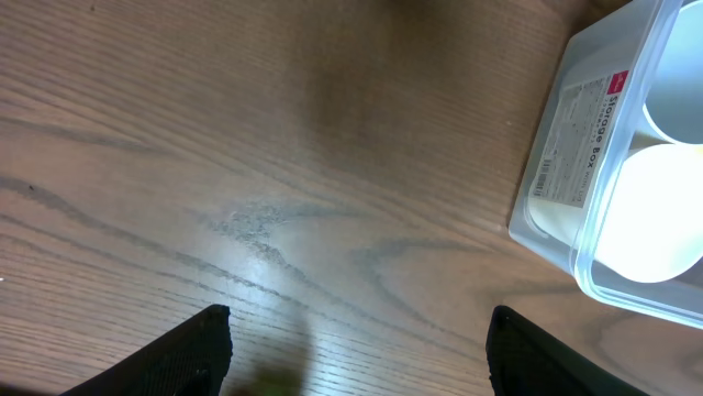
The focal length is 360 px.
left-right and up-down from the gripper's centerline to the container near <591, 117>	Right: 13.3 cm / up: 2.6 cm.
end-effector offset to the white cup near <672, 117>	Right: 18.7 cm / up: 2.4 cm / forward: 14.0 cm.
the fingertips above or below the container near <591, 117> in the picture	Below.
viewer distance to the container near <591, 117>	20.2 cm.
